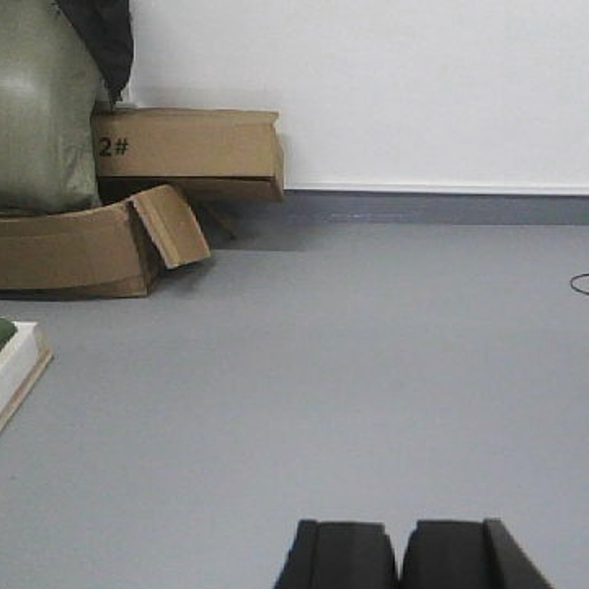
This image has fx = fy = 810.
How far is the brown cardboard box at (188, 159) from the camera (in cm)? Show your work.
Physical size ≈ 26.0 cm
Edge pixels: (188, 110), (188, 196)
Size in pixels = 196 - 110 = 86 px
Distance from the camera = focal length * physical size / size in pixels = 810 * 26.0 / 86 = 244.9 cm
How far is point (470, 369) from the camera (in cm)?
189.1
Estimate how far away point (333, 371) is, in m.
1.873
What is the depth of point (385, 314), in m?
2.120
